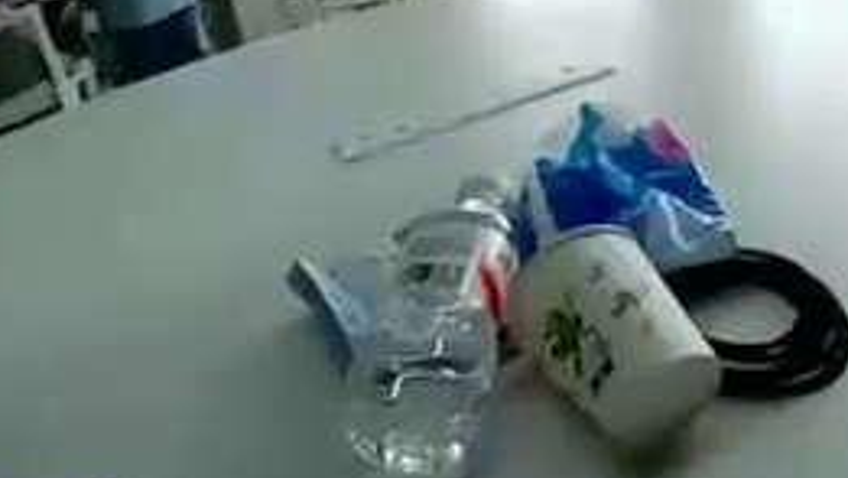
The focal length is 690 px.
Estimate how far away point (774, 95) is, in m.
0.590
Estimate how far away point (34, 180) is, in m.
0.676
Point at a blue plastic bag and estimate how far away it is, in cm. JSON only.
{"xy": [605, 154], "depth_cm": 41.3}
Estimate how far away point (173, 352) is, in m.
0.373
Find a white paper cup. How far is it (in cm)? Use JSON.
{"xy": [605, 326], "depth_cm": 26.6}
